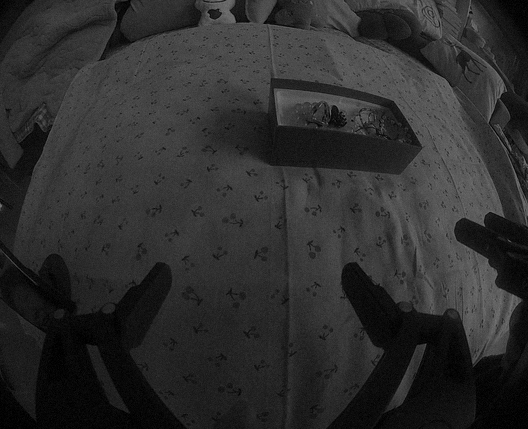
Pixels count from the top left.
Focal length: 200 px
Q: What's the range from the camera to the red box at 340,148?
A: 186 millimetres.
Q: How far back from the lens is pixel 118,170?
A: 204 millimetres.
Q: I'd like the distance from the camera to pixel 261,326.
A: 137 millimetres.
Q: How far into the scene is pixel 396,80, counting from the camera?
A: 325 millimetres.
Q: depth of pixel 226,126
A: 231 millimetres.
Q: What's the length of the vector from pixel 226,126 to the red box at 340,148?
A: 133 millimetres.
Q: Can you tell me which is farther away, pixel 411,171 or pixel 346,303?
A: Pixel 411,171.
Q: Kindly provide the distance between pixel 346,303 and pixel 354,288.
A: 73 millimetres.
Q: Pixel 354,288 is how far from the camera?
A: 89 millimetres.
